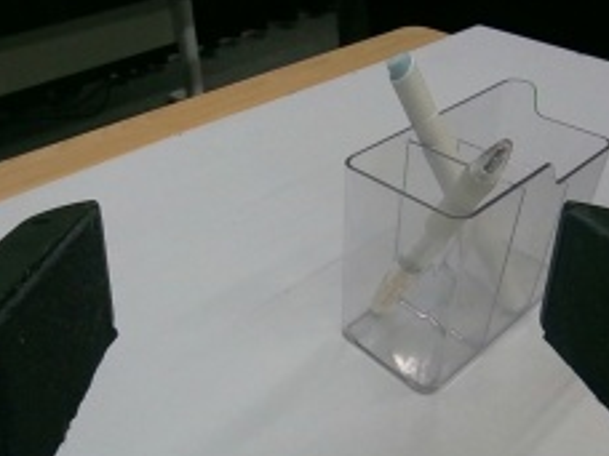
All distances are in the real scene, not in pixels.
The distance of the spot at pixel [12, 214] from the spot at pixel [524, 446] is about 35.6 cm.
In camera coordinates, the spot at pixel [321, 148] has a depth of 47.2 cm.
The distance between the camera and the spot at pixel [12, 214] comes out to 40.4 cm.
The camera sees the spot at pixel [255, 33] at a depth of 288.3 cm.
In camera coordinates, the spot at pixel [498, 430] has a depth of 25.6 cm.
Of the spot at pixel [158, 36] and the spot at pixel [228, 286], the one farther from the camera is the spot at pixel [158, 36].
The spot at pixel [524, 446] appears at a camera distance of 24.9 cm.
